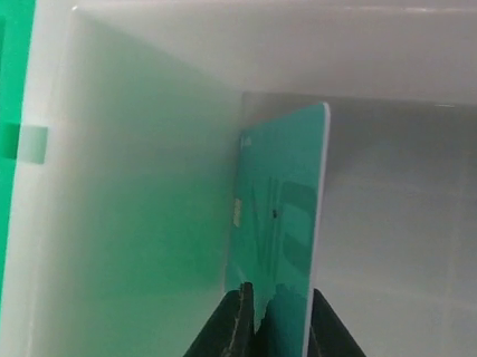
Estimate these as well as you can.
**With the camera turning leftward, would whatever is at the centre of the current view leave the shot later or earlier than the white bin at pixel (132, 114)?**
earlier

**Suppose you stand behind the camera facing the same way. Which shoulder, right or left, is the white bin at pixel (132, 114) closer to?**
left

